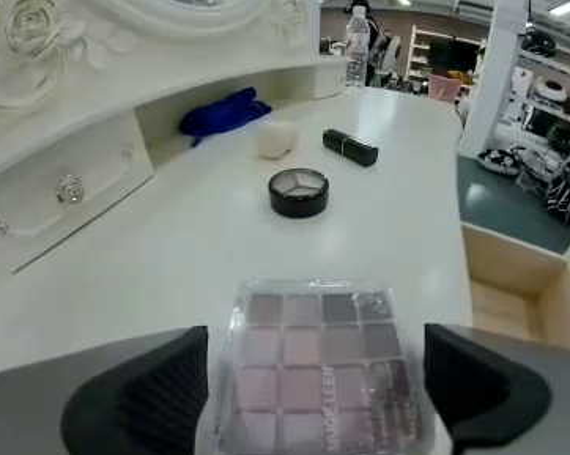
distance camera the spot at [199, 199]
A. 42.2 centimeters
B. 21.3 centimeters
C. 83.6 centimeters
B

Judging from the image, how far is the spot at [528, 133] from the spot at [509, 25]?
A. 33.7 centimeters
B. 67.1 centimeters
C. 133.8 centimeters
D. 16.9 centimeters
C

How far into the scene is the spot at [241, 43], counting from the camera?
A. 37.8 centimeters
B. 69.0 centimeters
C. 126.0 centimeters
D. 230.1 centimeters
A

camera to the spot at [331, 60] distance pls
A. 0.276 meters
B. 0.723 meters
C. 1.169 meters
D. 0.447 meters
D

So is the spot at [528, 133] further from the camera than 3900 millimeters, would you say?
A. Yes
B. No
B

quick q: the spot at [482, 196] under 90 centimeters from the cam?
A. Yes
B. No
B

